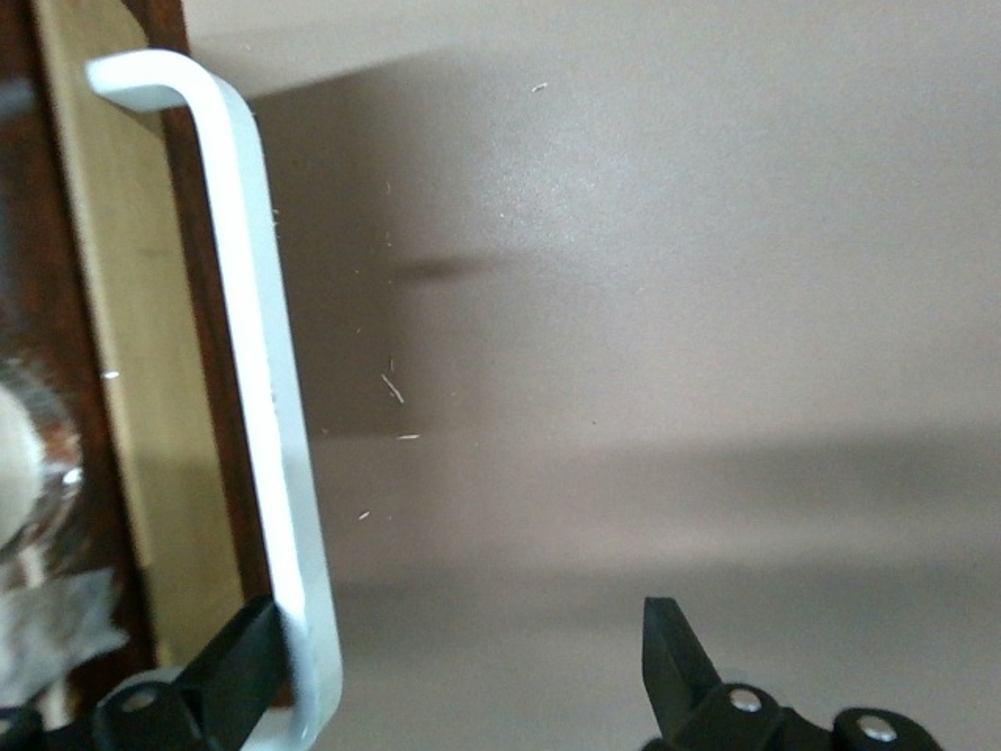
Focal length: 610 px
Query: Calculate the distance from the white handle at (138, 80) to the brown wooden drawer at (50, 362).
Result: 6.9 centimeters
